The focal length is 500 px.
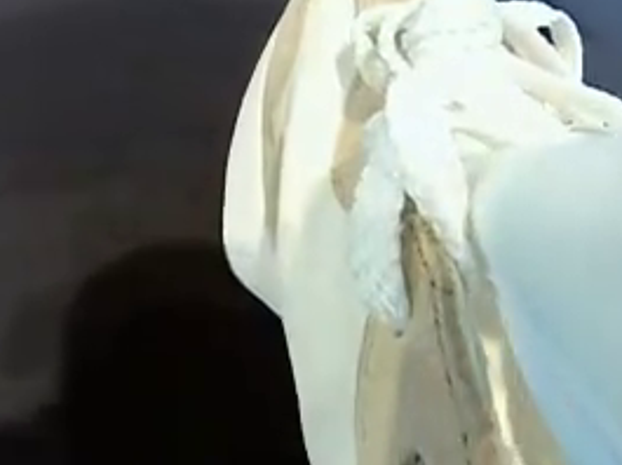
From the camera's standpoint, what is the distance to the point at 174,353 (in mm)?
141

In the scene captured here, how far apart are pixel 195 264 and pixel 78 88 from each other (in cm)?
8.1

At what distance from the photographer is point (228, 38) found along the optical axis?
182 millimetres

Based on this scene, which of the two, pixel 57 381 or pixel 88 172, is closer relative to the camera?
pixel 57 381

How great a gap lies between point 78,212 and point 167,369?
0.191ft

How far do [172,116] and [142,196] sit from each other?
0.032 metres

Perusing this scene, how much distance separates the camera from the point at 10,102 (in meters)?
0.155

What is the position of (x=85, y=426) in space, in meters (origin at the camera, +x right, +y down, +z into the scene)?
(-0.067, 0.055, 0.128)

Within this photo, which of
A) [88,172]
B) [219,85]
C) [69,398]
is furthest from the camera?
[219,85]

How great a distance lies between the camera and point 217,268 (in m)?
0.152

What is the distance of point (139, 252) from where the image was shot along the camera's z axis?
0.487 feet

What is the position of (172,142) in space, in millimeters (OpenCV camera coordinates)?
(-47, -31, 163)

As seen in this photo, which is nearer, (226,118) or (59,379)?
(59,379)

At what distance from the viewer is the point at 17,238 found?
0.140 m

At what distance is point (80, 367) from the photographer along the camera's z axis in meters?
0.133

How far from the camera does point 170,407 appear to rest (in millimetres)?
135

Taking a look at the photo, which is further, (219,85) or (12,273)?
(219,85)

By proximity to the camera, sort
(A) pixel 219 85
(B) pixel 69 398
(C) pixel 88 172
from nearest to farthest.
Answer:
(B) pixel 69 398
(C) pixel 88 172
(A) pixel 219 85

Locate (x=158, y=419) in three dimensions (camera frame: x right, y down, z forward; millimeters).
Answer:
(-45, 54, 133)

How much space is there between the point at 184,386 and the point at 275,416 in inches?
1.14

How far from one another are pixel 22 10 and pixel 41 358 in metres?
0.143

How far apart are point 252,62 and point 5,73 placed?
96 mm

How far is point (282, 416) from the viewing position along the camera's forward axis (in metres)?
0.142
